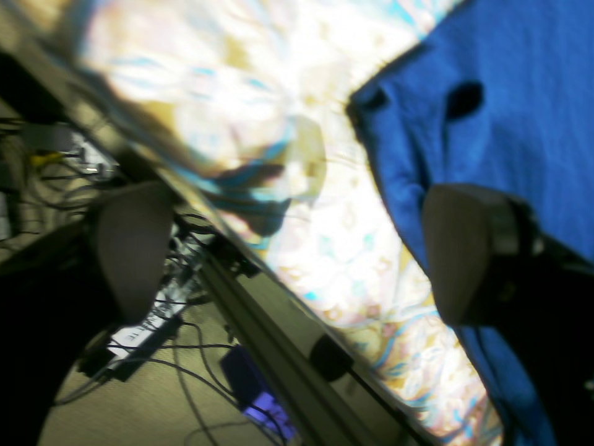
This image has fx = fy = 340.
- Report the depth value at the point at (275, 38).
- It's about 152 mm away.
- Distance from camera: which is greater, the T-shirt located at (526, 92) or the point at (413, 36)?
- That would be the T-shirt located at (526, 92).
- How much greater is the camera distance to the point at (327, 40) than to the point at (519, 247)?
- Roughly 101 mm.
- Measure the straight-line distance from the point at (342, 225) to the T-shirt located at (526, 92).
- Somewhere around 187 mm.
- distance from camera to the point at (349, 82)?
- Approximately 175 mm.
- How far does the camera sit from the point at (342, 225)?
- 194 mm.
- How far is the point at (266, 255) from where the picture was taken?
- Its depth is about 175 mm.
